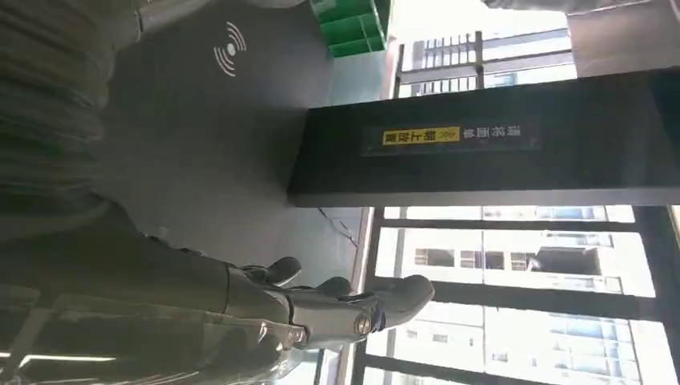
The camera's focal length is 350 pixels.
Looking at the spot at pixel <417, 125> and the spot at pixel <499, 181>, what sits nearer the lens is the spot at pixel <499, 181>.
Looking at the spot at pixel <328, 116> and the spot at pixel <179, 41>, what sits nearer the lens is the spot at pixel <179, 41>.
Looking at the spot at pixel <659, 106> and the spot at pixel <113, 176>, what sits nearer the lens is the spot at pixel <113, 176>.
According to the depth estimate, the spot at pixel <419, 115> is 15.0 in from the camera.
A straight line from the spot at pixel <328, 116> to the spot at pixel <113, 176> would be 10.4 in long.
